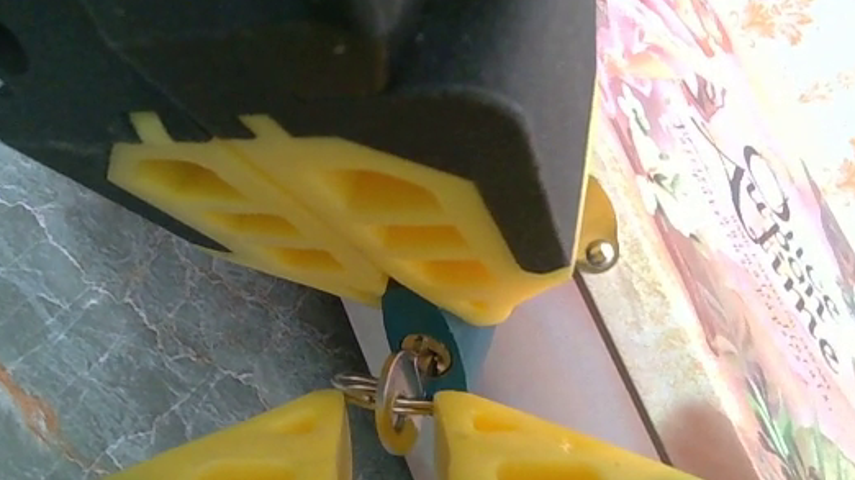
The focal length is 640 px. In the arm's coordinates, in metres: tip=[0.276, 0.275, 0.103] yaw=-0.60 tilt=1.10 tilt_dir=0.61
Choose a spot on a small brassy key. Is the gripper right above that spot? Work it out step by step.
Small brassy key: pixel (397, 395)
Spot straight below the gripper: (397, 420)
Gap right in the picture: about -0.001 m
Gap up in the picture: about 0.003 m
Picture right, in the arm's axes = (cos(yaw), sin(yaw)) = (cos(-0.60), sin(-0.60)) = (0.825, -0.565)
Picture up, in the arm's axes = (-sin(yaw), cos(yaw)) = (0.565, 0.825)
Move = gap right * picture right + gap up * picture up = -0.001 * (0.825, -0.565) + 0.003 * (0.565, 0.825) = (0.001, 0.003) m
Goal = tip + move = (0.276, 0.275) + (0.001, 0.003) = (0.277, 0.278) m
Distance to move = sqrt(0.001^2 + 0.003^2) = 0.003 m
Lined up (within 0.02 m)? 0.003 < 0.02, so yes
